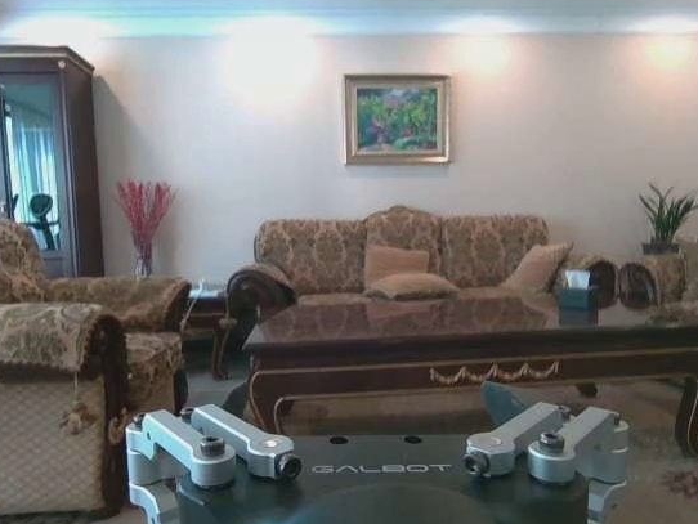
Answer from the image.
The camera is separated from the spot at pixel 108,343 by 151.9 centimeters.
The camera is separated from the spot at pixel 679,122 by 401.4 centimeters.
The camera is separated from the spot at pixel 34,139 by 325.0 centimeters.
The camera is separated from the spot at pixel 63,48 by 316.3 centimeters.
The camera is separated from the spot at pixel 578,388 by 252.6 centimeters.
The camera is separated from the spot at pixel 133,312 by 220.5 centimeters.
